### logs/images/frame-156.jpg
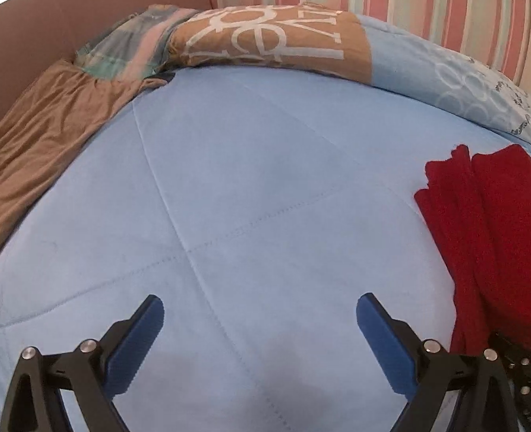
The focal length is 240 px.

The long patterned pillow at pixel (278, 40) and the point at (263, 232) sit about 54.5 centimetres from each other.
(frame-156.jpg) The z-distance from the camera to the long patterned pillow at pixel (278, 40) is 50.9 centimetres.
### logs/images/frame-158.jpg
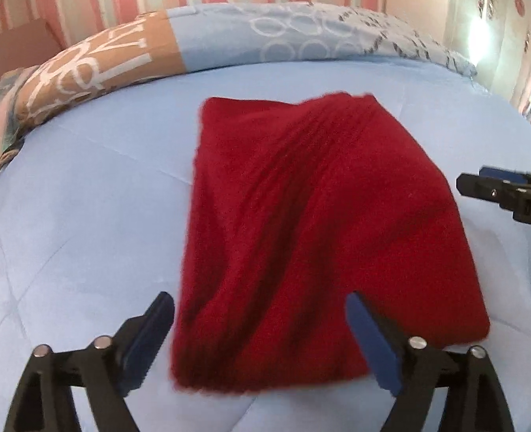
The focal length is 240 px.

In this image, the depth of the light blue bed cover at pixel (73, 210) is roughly 23.4 centimetres.
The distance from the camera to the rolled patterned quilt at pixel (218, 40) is 47.8 centimetres.
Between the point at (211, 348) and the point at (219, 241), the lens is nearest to the point at (211, 348).
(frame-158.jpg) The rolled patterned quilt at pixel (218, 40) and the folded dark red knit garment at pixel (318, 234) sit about 57.6 centimetres from each other.
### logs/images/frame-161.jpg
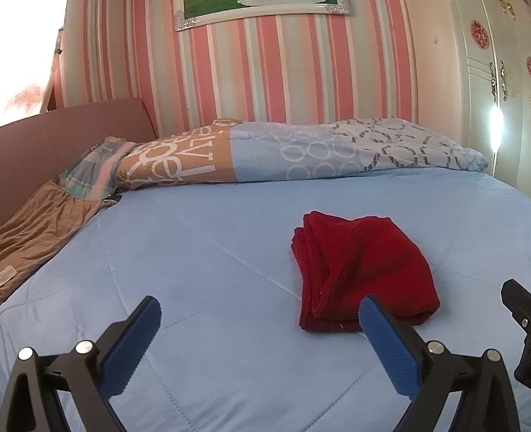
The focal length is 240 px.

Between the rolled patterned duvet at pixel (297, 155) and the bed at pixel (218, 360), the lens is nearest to the bed.
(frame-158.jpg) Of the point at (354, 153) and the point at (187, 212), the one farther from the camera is the point at (187, 212).
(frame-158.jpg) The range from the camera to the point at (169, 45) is 45.4 centimetres.
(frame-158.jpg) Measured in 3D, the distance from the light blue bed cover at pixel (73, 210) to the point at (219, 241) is 23.3 centimetres.
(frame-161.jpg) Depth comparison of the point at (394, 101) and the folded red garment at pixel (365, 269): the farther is the point at (394, 101).
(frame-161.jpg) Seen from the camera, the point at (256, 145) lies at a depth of 94.8 centimetres.
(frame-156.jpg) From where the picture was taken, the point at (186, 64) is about 64.6 centimetres away.
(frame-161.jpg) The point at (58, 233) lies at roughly 62.6 centimetres from the camera.
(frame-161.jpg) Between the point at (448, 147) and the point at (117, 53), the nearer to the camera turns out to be the point at (448, 147).
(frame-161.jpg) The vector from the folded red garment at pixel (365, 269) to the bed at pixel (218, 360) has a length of 25.2 centimetres.
